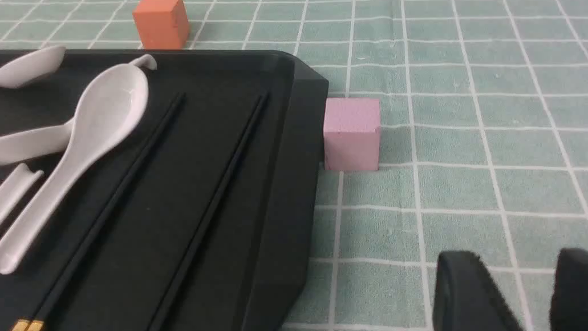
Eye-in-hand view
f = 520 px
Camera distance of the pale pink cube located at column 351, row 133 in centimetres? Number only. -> 31.2
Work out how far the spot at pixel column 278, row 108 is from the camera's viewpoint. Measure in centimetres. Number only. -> 38.1
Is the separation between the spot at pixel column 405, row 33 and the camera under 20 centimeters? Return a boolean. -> false
